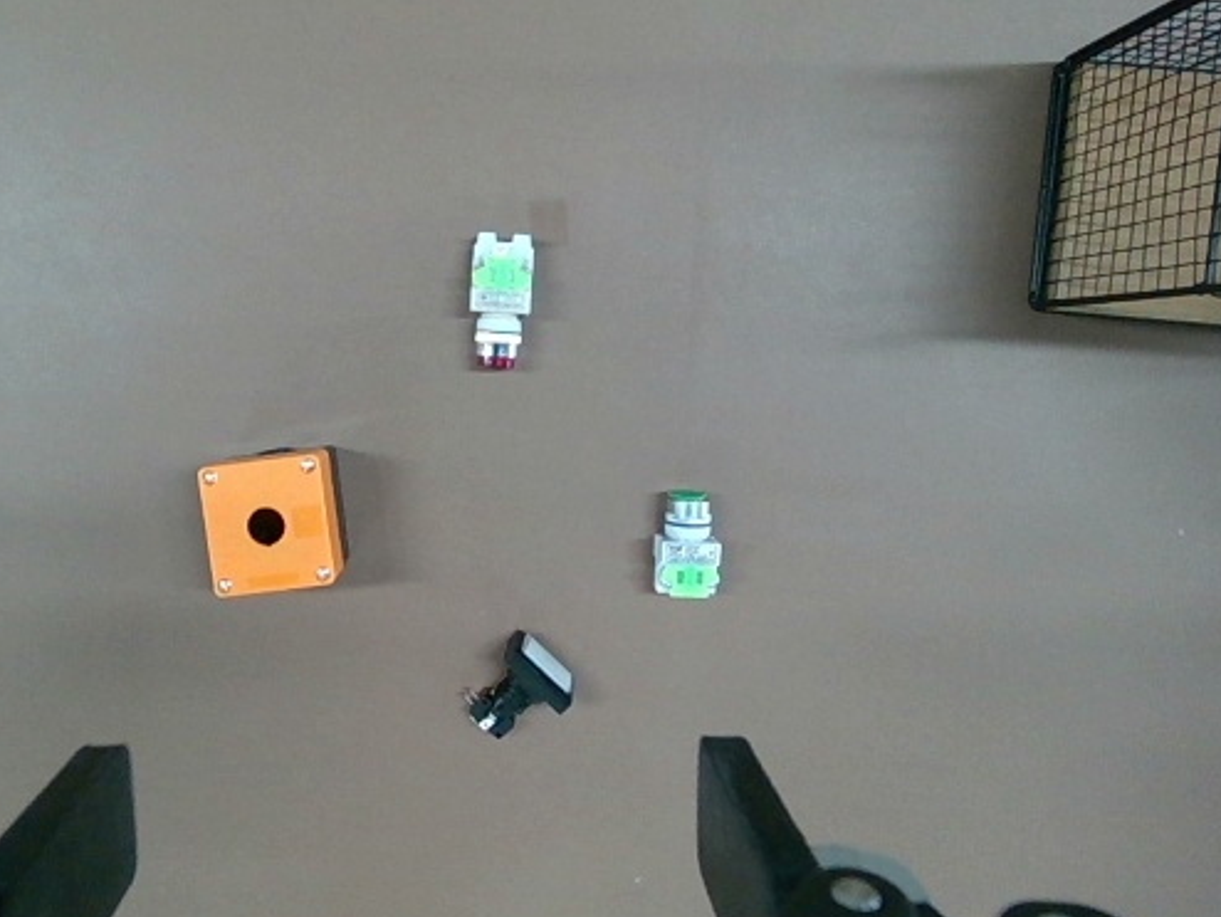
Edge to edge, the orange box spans 78 millimetres.
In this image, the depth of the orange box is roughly 555 millimetres.
